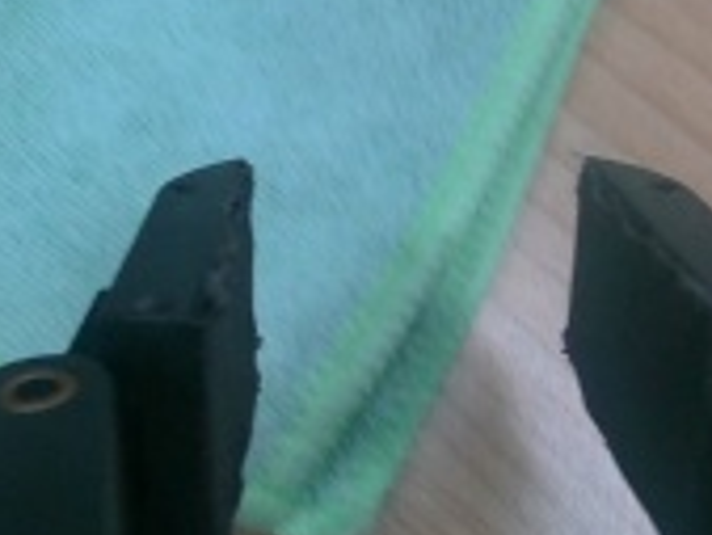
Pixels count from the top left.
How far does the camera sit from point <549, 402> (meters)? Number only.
0.137
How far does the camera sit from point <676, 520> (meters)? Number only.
0.081
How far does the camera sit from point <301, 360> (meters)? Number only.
0.137
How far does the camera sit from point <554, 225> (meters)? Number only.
0.145
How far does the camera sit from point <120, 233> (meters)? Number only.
0.143
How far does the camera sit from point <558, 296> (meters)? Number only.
0.142
